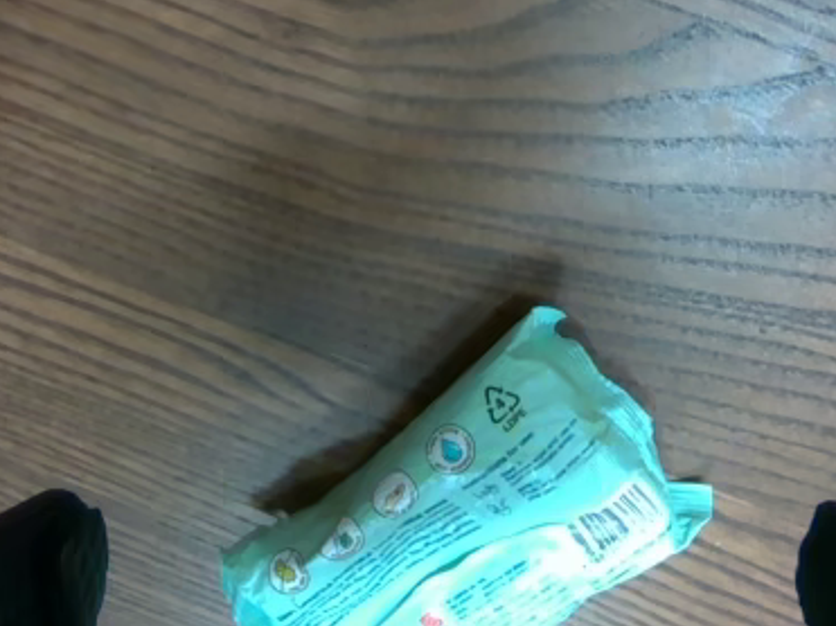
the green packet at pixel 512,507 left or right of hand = right
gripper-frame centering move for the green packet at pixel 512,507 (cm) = 1.9 right, 6.8 down
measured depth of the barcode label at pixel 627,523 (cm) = 19.7
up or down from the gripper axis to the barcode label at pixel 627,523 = down
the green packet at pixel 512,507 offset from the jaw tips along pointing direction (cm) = 7.6
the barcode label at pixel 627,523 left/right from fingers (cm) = 5.0 right
